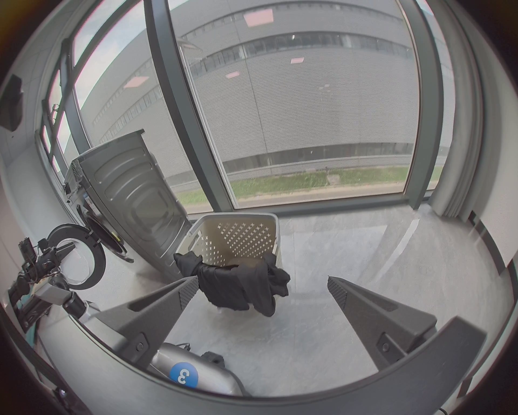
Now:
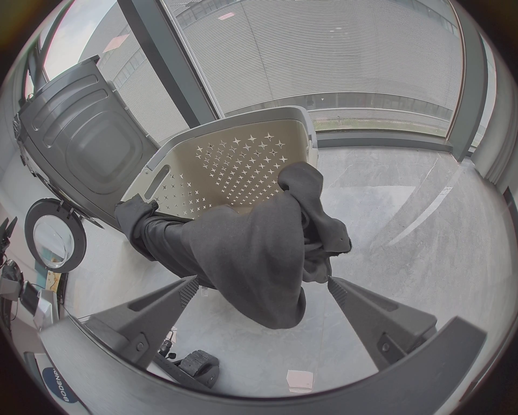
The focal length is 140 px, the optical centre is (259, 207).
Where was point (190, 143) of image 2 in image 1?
[215, 220]
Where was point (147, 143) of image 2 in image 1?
[176, 206]
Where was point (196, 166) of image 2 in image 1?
[216, 232]
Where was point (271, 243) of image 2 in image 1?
[260, 274]
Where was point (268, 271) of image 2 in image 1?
[259, 281]
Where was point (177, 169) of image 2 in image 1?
[205, 233]
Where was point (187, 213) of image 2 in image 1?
[208, 260]
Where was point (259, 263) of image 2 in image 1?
[257, 279]
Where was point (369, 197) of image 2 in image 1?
[327, 251]
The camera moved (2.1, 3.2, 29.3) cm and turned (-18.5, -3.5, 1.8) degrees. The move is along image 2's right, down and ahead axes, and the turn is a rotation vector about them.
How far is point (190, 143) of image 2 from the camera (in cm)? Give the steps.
Same point in image 1: (215, 220)
Lens distortion: too large to triangulate
Depth by eye ≈ 33.7 cm
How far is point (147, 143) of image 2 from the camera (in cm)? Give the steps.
Same point in image 1: (176, 206)
Lens distortion: too large to triangulate
Depth by eye ≈ 46.8 cm
